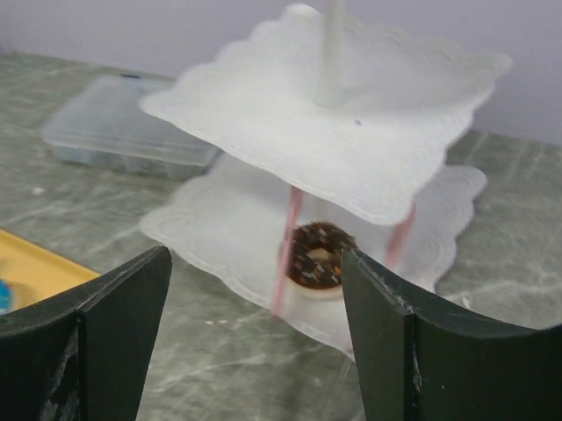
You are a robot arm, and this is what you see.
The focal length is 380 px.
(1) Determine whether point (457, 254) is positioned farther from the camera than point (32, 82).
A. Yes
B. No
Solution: B
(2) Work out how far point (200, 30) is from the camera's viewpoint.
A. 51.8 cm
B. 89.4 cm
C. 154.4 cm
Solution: A
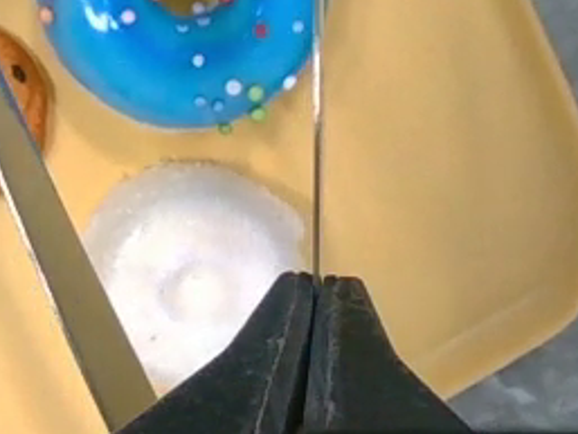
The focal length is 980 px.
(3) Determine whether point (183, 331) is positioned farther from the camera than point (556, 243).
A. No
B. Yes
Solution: A
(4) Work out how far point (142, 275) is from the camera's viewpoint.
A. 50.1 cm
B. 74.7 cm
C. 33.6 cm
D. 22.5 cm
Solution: D
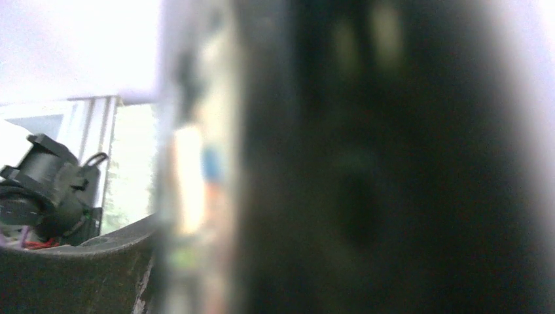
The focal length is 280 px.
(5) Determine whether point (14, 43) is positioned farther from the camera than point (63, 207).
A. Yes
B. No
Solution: A
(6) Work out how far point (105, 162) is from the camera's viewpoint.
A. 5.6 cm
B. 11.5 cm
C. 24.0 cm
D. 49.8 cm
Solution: D
